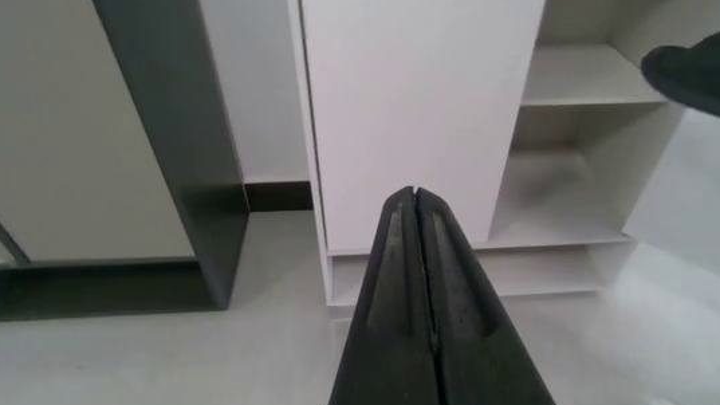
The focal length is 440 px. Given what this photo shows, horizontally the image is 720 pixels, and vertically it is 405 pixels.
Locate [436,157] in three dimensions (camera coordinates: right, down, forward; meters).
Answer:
(0.095, -0.055, 0.540)

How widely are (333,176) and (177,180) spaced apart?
0.638 feet

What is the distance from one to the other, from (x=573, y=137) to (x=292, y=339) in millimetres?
606

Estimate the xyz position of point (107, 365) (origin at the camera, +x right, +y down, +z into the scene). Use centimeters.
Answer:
(-37.0, 24.0, 64.5)

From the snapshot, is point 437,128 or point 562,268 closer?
point 437,128

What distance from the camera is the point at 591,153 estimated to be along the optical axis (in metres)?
0.73

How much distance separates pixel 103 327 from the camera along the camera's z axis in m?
0.69

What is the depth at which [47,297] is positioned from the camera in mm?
705

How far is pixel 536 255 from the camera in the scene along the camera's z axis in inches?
29.41

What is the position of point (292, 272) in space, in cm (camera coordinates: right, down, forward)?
(-11.7, 12.5, 77.3)

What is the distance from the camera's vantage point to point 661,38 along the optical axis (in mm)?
562

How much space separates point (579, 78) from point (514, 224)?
224 mm

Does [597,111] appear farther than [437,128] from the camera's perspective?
Yes

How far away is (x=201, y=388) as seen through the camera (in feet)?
2.02

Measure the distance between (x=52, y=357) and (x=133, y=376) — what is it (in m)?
0.13

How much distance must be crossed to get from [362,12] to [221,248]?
440 millimetres

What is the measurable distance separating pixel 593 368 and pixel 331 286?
16.29 inches

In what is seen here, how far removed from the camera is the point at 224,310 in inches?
27.95

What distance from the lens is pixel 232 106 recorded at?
76.8cm

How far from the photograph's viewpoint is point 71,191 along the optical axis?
54.2 cm
